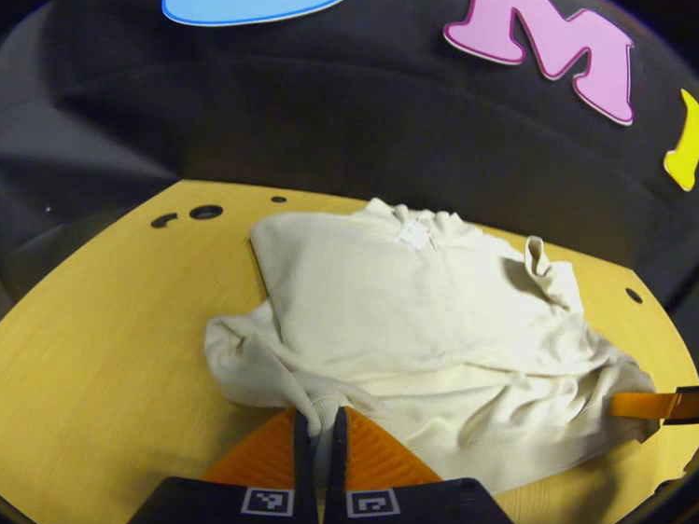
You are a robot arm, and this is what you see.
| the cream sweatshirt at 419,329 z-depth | 25.5 centimetres |
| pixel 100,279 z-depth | 27.1 centimetres |
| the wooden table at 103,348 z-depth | 19.2 centimetres |
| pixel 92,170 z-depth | 39.8 centimetres |
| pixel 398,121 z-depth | 37.1 centimetres |
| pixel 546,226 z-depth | 46.1 centimetres |
